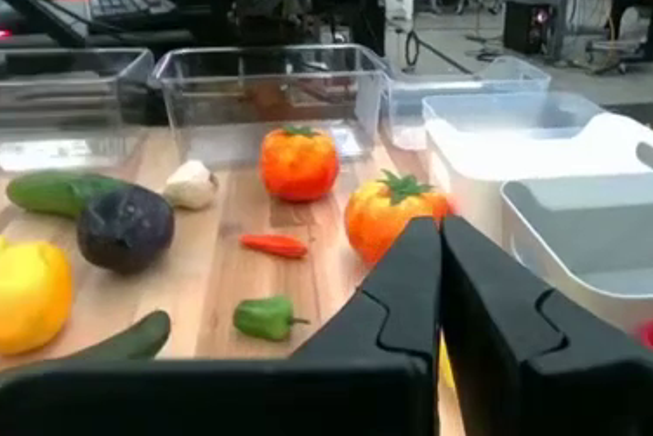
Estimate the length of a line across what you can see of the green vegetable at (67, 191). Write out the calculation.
Real size ≈ 3.6 cm
Endpoints: (66, 215), (69, 172)
Size in the image = √((69 - 66)² + (215 - 172)²) = 43 px
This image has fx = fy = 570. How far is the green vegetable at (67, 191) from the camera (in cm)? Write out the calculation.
Depth = focal length × real size / size in the image = 570 × 3.6 / 43 = 47.7 cm
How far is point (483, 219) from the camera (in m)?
0.40
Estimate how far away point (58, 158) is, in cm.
58.5
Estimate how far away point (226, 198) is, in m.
0.51
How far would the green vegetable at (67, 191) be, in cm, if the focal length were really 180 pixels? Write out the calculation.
Depth = focal length × real size / size in the image = 180 × 3.6 / 43 = 15.1 cm
